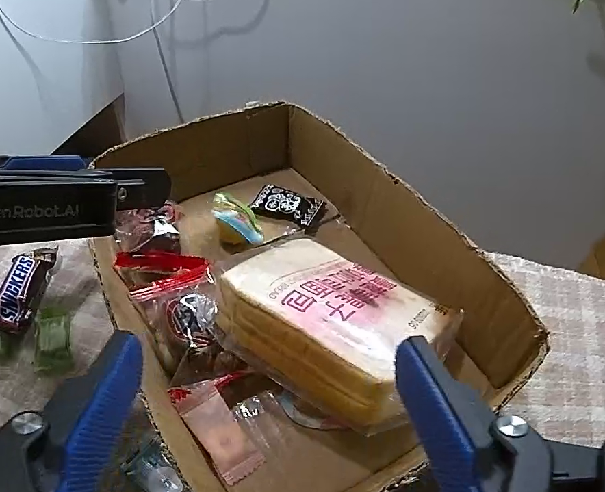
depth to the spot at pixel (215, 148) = 30.6 cm
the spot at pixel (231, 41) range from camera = 61.1 cm
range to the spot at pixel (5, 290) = 22.7 cm
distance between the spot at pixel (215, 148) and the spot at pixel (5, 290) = 18.4 cm
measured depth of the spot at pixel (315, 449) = 18.9 cm
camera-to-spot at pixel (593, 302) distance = 25.5 cm
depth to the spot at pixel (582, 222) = 64.6 cm
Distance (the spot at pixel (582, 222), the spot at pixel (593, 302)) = 49.8 cm
